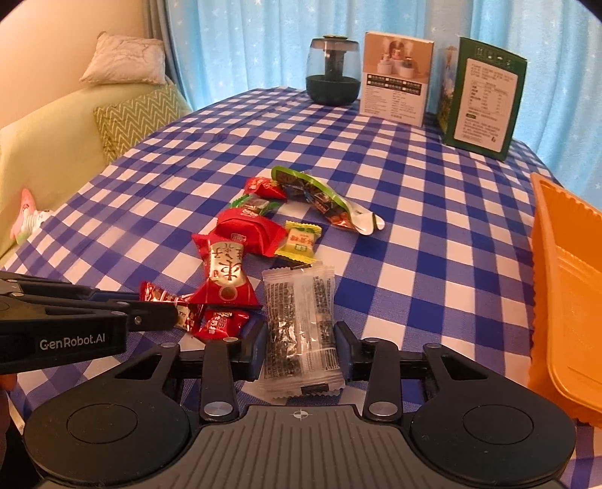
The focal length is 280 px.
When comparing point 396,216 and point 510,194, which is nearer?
point 396,216

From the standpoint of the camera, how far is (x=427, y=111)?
549 millimetres

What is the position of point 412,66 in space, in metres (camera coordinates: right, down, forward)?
(0.208, -0.360, 0.402)

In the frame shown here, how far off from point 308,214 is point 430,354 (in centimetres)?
20.5

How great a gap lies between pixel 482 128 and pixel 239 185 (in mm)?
404

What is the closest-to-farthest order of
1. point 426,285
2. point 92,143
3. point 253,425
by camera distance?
point 253,425, point 426,285, point 92,143

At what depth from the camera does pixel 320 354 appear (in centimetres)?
12.9

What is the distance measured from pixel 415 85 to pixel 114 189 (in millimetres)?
540

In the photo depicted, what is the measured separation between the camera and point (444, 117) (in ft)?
1.352

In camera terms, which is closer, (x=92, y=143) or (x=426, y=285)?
(x=426, y=285)

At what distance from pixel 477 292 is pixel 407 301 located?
0.067 meters

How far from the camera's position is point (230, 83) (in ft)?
3.478

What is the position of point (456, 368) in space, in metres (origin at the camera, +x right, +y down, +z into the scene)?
(0.049, 0.034, 0.074)

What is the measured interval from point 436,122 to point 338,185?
37.4cm

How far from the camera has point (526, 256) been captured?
22.6 cm

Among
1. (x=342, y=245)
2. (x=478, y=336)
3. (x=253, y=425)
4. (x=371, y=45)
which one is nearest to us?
(x=253, y=425)

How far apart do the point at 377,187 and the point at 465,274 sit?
5.61 inches

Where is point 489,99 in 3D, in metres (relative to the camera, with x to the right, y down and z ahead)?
(0.307, -0.261, 0.324)

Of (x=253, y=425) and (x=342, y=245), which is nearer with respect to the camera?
(x=253, y=425)

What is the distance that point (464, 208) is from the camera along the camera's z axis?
28.3 cm

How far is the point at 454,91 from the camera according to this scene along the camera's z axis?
34.4cm

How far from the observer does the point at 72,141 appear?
82.1 cm

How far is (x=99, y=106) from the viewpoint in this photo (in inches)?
34.01
